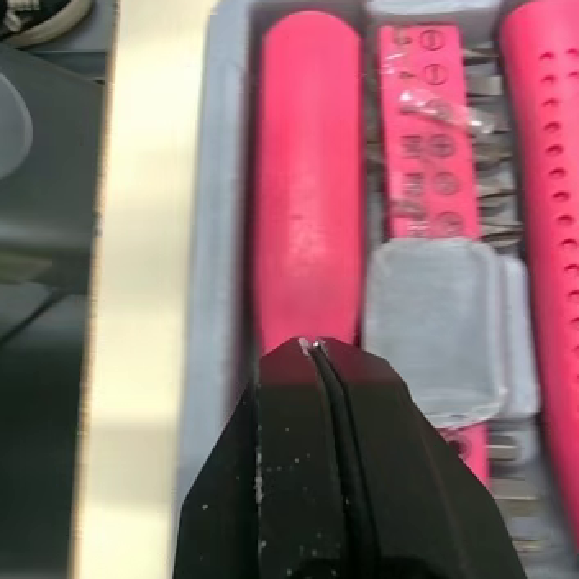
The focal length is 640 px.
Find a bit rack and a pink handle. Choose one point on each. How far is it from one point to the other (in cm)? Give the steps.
Bit rack: pixel (428, 123), depth ≈ 11.8 cm
Pink handle: pixel (304, 171), depth ≈ 11.1 cm
Difference in the image plane ≈ 2.6 cm
Depth difference = 11.8 − 11.1 = 0.7 cm
Distance = √(difference in the image plane² + depth difference²) = √(2.6² + 0.7²) = 2.7 cm
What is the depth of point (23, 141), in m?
0.233
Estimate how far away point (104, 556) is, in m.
0.121
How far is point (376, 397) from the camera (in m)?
0.073
